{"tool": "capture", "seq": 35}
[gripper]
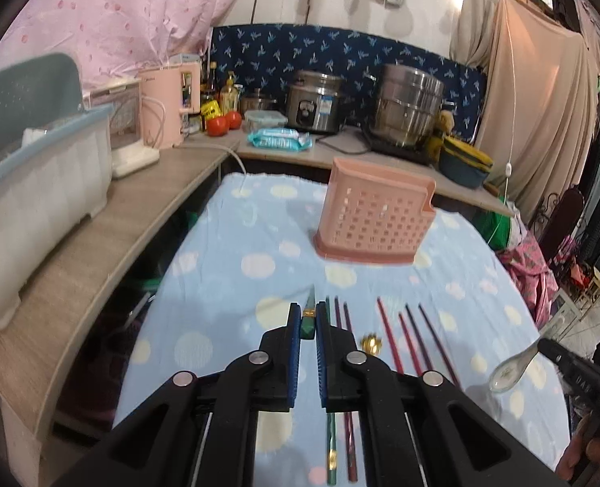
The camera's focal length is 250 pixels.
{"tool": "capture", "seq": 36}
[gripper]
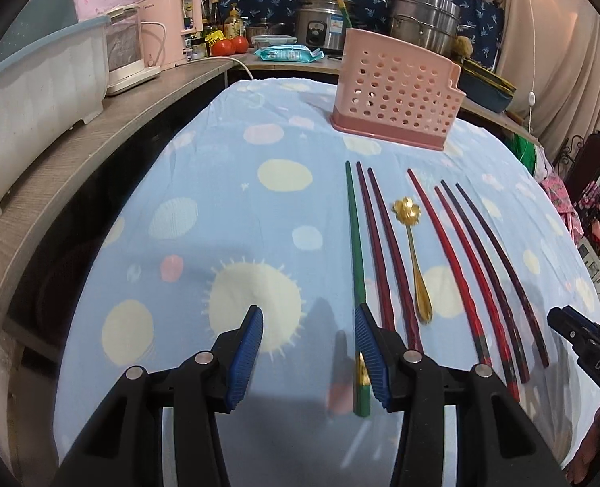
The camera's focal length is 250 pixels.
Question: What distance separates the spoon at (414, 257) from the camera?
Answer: 187 mm.

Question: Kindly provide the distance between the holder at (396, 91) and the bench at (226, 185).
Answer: 242 mm.

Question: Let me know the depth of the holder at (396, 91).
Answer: 258 mm.

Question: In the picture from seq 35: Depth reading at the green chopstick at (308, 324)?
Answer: 115 mm.

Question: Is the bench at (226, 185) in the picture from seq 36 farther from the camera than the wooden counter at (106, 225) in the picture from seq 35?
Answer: Nope.

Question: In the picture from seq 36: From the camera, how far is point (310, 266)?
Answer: 175 mm.

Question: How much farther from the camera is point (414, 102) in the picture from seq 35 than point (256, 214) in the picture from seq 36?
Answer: 526 mm.

